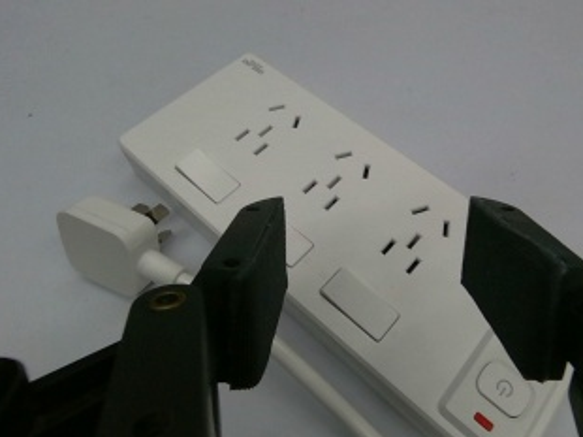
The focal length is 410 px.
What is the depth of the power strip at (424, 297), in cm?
17.9
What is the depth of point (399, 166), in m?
0.189
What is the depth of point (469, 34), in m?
0.273
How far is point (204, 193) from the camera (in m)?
0.178
